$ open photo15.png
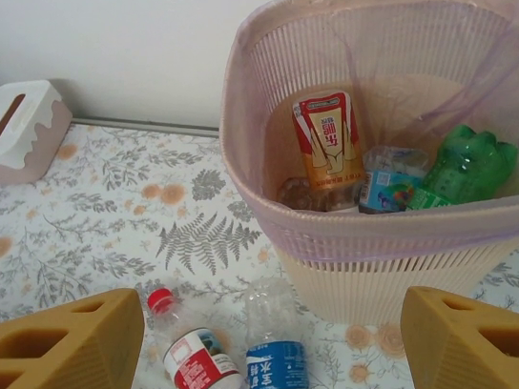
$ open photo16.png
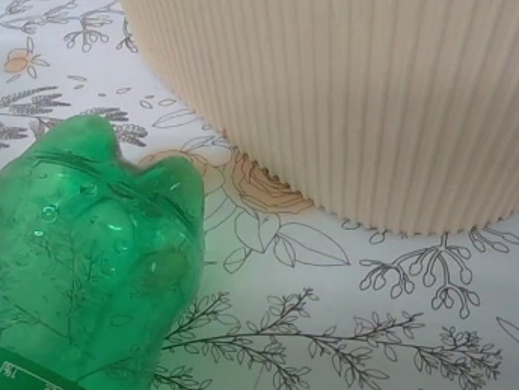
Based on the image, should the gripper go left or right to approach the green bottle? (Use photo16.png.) left
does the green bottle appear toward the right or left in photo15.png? right
